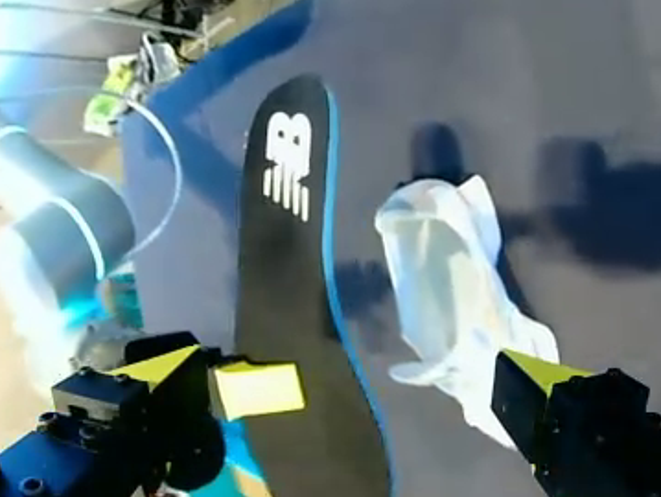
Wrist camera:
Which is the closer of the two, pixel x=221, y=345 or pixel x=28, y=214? Pixel x=28, y=214
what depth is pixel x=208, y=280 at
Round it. 27 in
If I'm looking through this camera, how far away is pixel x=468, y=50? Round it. 14 in
